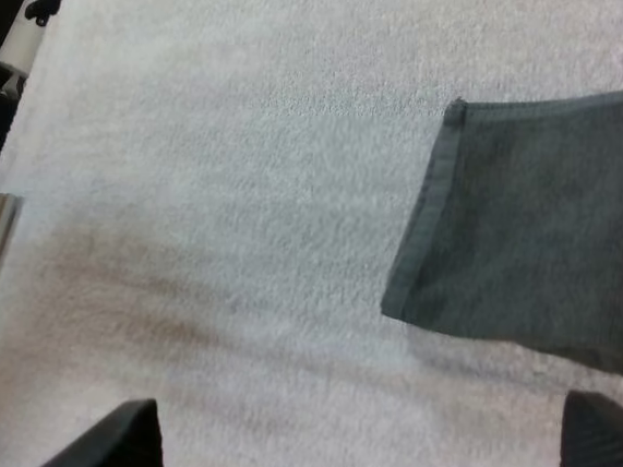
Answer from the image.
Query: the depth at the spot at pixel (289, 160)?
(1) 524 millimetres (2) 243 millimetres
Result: 1
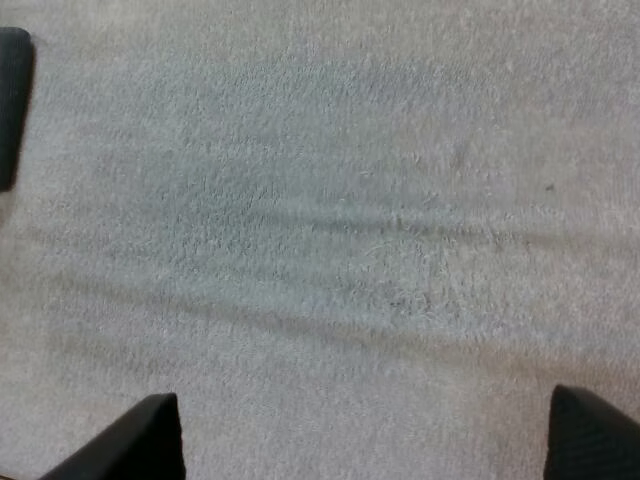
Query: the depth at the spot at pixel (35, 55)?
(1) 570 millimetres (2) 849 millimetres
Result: 1
